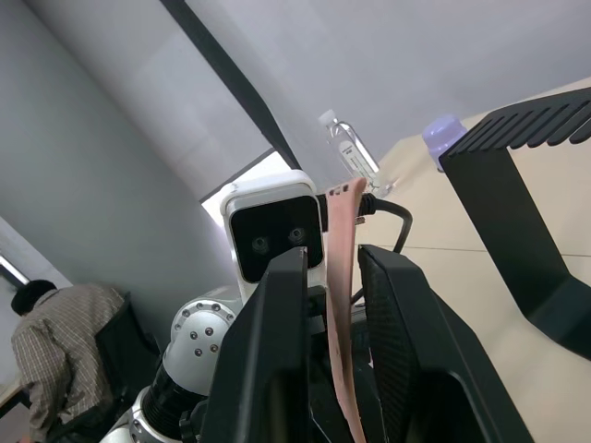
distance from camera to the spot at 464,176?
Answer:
~22.8 cm
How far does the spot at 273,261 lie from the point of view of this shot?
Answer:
~8.4 cm
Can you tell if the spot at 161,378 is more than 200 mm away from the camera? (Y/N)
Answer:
Y
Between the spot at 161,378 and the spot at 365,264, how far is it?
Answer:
~23.0 cm
